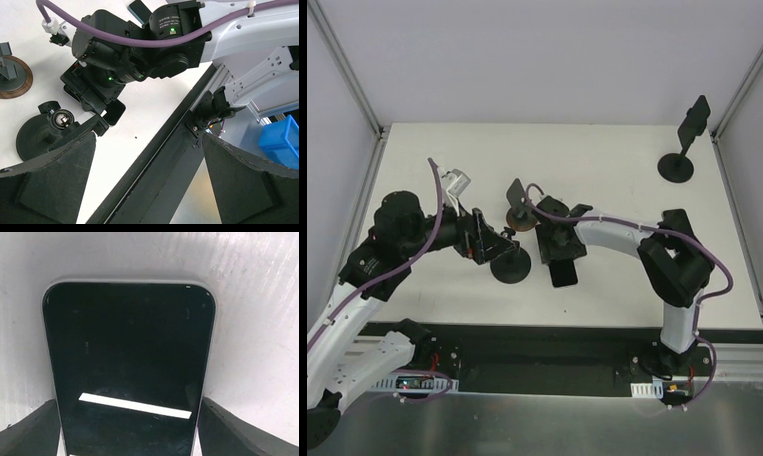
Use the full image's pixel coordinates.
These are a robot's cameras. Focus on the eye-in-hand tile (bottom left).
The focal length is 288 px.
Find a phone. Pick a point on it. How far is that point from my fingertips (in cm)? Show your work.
Where the fingertips would meet: pixel (129, 404), depth ≈ 14.9 cm
Phone: pixel (128, 336), depth ≈ 12.1 cm
Forward = object depth − fingertip depth = 12.1 − 14.9 = -2.8 cm
Right of the fingertips ≈ 0.0 cm
Down from the fingertips ≈ -3.2 cm
Total distance = √(forward² + right² + down²) = √((-2.8)² + 0.0² + (-3.2)²) = 4.3 cm
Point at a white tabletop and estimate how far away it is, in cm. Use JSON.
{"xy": [278, 286], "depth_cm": 11.9}
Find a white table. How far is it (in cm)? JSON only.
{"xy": [278, 270], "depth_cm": 11.6}
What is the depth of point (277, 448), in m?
0.082
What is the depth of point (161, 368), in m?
0.129
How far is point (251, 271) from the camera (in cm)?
11.6
